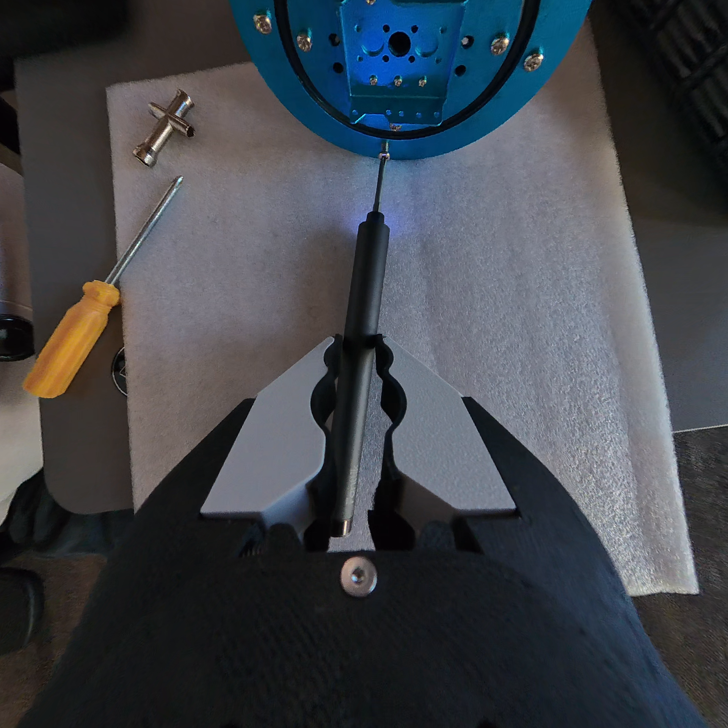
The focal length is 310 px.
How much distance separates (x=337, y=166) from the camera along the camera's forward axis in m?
0.172

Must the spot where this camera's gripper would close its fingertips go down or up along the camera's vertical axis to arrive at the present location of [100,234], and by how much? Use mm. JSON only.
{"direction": "up", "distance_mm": 64}

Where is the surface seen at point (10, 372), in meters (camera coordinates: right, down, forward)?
(-0.244, 0.006, 0.211)

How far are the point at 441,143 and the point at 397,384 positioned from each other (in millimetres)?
129

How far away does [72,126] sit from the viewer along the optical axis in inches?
7.36

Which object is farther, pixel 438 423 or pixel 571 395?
pixel 571 395

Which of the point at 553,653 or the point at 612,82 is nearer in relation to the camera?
the point at 553,653

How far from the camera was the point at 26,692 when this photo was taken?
2.808ft

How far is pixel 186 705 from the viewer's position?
38 millimetres

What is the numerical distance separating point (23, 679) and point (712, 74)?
168.2 centimetres

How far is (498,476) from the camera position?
7.1cm

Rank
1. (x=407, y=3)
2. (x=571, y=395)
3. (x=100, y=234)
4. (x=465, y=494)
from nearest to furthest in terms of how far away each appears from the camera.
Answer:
1. (x=465, y=494)
2. (x=407, y=3)
3. (x=571, y=395)
4. (x=100, y=234)

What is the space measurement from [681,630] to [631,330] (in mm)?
1148

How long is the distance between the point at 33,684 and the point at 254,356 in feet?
4.685

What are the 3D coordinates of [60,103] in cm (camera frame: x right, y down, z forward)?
(-18.7, -16.1, 18.9)

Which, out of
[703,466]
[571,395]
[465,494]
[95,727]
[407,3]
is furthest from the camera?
[703,466]

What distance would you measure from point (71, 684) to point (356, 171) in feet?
0.667

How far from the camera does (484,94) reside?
0.128m

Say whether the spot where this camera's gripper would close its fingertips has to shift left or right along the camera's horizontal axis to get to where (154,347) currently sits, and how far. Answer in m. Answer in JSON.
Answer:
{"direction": "left", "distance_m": 0.115}

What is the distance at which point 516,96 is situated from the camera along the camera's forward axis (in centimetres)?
12.5

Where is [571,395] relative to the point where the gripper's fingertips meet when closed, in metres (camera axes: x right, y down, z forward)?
(0.107, 0.029, 0.002)

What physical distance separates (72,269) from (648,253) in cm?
32.3

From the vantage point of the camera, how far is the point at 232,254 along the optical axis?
0.565ft

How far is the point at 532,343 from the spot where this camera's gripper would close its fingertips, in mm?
89

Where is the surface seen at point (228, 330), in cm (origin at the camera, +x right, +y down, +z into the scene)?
(-7.5, -1.9, 16.9)

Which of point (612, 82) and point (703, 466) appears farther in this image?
point (703, 466)

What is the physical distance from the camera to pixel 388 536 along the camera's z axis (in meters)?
0.156
